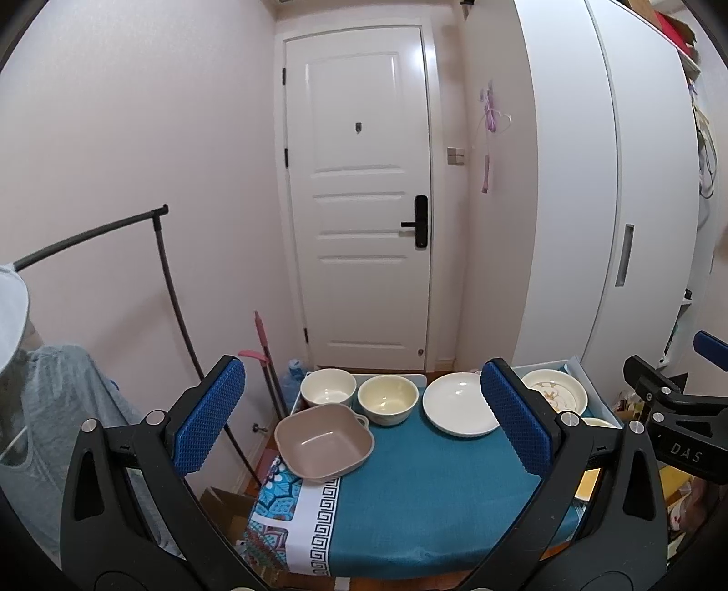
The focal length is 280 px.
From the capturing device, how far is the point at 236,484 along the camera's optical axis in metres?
0.925

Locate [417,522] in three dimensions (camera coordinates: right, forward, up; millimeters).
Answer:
(84, 309, -366)

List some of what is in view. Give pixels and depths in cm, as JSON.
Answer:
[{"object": "white bowl", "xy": [329, 388], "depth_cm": 60.6}, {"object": "cream bowl", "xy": [388, 399], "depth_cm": 56.8}, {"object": "pink square bowl", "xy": [323, 441], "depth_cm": 48.0}]

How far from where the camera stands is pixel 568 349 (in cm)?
67.4

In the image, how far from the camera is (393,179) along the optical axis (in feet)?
4.050

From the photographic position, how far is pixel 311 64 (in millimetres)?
1063

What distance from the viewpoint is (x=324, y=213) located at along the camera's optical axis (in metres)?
1.329

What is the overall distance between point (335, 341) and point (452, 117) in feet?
4.434

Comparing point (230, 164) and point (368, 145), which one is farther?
point (368, 145)

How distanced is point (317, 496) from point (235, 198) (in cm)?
102.7

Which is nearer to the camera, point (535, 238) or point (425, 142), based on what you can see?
point (535, 238)

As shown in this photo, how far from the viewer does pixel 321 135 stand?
119.4cm

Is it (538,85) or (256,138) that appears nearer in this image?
(538,85)

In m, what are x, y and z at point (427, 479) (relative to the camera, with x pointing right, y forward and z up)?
(0.112, 0.390, -0.336)

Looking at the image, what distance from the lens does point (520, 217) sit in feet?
2.148

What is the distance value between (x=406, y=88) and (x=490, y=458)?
4.672 ft

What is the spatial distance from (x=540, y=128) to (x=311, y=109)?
3.505ft

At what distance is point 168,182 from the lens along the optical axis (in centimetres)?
63.1
